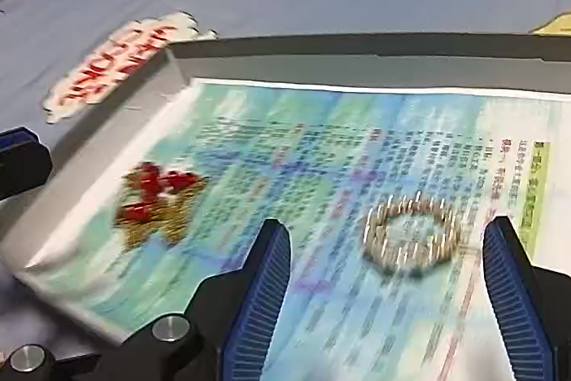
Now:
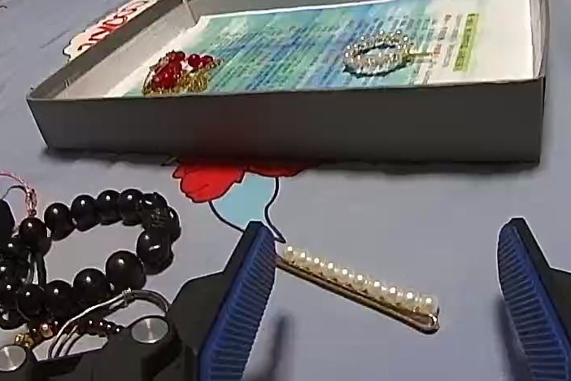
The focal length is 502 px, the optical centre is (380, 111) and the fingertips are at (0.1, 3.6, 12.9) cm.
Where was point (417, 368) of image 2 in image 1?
out of view
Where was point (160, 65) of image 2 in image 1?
[134, 179]
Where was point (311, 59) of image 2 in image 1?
[318, 205]
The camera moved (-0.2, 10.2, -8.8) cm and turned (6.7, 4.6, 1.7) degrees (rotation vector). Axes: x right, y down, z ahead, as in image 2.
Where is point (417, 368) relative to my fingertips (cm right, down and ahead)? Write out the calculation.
Same point in image 1: out of view, so can't triangulate
Estimated depth ≈ 11.9 cm
Right of the camera ≈ 1.0 cm
Down from the camera ≈ 6.7 cm
From the fingertips = (right, down, depth) − fingertips = (1.0, 6.7, 11.9) − (0.1, 3.6, 12.9) = (0.9, 3.1, -1.0) cm
If I closed now, would that point be between the fingertips? no
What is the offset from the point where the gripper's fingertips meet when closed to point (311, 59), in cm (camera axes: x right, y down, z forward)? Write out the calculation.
Same point in image 1: (318, 205)
Lens distortion: small
With the camera's turn undone = (318, 205) rotated by (-6.7, -4.6, -1.7) degrees = (278, 272)
Parallax in y = 272 − 59 = 213 px
Pixels from centre = 272 − 111 = 161 px
Depth = (focal length × move down − pixels from centre × move ahead) ÷ parallax = (502 × 10.2 − 161 × (-8.8)) ÷ 213 = (5120.4 − (-1416.8)) ÷ 213 = 6537.2 ÷ 213 = 30.7 cm
Right of the camera = (x − centre x) × depth ÷ focal length = (311 − 380) × 30.7 ÷ 502 = -4.2 cm
Down from the camera = (y − centre y) × depth ÷ focal length = (59 − 111) × 30.7 ÷ 502 = -3.2 cm
From the fingertips = (right, down, depth) − fingertips = (-4.2, -3.2, 30.7) − (0.1, 3.6, 12.9) = (-4.3, -6.8, 17.8) cm
If I closed now, would that point be between the fingertips? no
